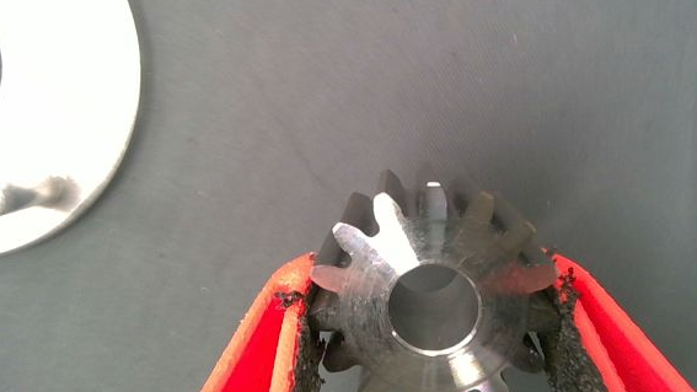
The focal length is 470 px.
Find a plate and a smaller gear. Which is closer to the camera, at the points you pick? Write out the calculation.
Plate: pixel (73, 90), depth ≈ 16.0 cm
Smaller gear: pixel (386, 267), depth ≈ 7.5 cm
Comparison: 7.5 < 16.0
Closer: smaller gear
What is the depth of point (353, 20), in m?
0.165
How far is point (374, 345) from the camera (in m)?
0.076
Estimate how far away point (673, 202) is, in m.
0.166
